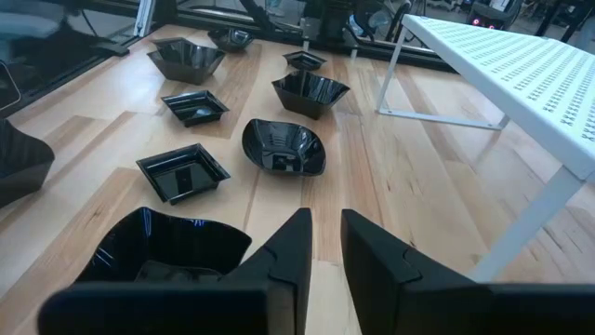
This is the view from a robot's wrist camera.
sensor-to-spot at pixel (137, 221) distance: 19.8 cm
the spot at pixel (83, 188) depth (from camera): 25.7 cm
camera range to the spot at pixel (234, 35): 57.7 cm
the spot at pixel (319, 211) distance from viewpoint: 28.1 cm
